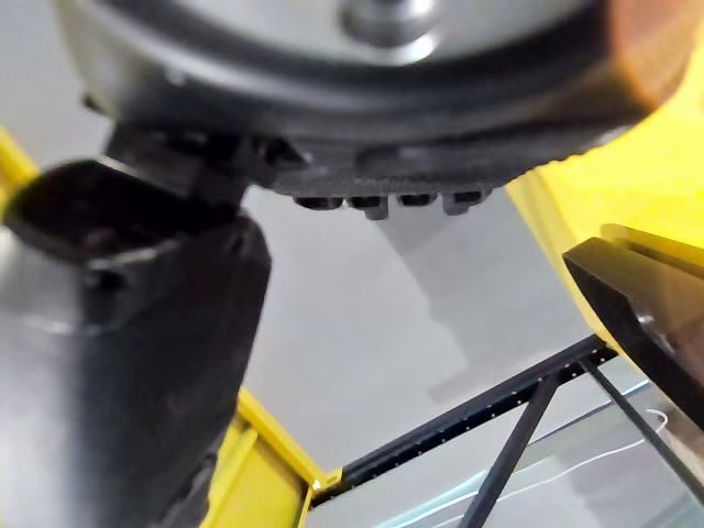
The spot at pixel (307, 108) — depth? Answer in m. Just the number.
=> 0.048
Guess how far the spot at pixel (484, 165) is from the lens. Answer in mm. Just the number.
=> 64
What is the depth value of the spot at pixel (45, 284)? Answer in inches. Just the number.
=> 1.5
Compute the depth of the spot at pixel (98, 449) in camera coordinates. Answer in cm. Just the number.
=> 4.7
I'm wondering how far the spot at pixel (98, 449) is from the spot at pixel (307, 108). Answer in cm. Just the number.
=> 5.7
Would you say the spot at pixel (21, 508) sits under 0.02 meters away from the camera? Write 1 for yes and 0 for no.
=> 0
